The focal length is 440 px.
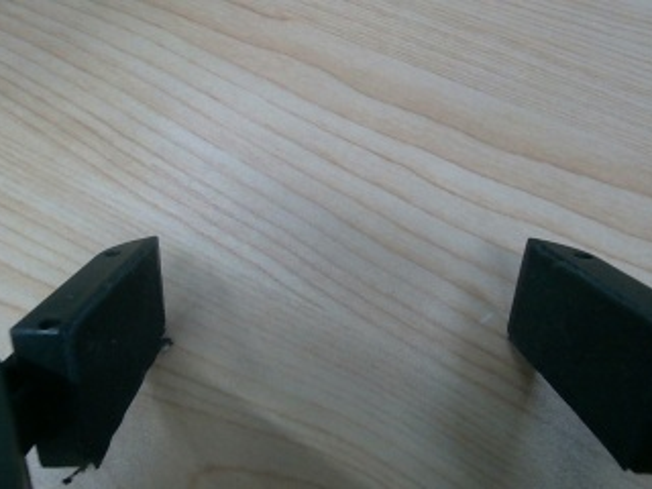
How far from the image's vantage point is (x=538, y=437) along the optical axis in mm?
94

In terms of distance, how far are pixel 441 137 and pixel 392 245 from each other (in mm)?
39

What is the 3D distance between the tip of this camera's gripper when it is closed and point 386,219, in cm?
2.0

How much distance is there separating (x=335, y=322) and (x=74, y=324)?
0.190 feet

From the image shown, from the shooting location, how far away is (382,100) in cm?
13.5

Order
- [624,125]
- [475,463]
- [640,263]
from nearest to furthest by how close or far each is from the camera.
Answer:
[475,463]
[640,263]
[624,125]

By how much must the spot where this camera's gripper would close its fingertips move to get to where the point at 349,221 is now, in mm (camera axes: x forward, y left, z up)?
(2, -6, 12)

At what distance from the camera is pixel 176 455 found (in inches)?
3.46

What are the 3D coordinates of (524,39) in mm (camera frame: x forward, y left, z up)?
(151, -65, 68)

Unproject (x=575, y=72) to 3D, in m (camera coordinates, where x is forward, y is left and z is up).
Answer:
(0.145, -0.078, 0.054)

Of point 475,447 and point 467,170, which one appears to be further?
point 467,170

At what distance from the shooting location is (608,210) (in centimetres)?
12.1

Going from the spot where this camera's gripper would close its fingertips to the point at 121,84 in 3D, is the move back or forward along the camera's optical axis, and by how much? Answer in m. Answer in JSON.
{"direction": "forward", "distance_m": 0.021}

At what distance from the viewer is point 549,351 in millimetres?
81

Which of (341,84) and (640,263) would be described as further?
(341,84)

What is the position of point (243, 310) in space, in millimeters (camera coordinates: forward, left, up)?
(103, 19, -15)

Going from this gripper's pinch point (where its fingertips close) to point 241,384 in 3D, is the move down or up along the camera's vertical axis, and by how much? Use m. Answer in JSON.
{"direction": "down", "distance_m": 0.024}

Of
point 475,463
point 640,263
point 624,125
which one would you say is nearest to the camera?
point 475,463

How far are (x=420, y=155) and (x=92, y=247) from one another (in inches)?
3.58

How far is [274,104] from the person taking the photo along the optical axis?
0.132m

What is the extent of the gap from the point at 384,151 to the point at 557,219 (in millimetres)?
48

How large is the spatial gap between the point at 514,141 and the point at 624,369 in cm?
8.0

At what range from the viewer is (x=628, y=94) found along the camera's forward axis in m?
0.141

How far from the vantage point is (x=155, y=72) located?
137 millimetres

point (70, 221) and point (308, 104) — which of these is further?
point (308, 104)

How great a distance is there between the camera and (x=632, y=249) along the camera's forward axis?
11.6 centimetres
